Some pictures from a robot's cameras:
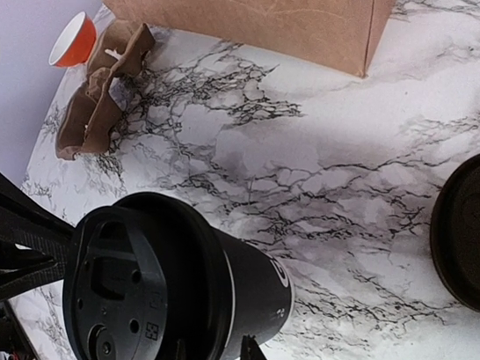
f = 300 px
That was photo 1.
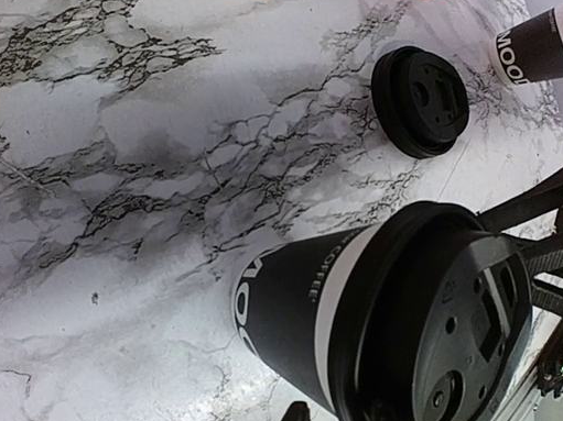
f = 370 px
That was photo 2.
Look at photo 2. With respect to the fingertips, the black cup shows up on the right side of the frame.
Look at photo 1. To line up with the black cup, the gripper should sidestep left.
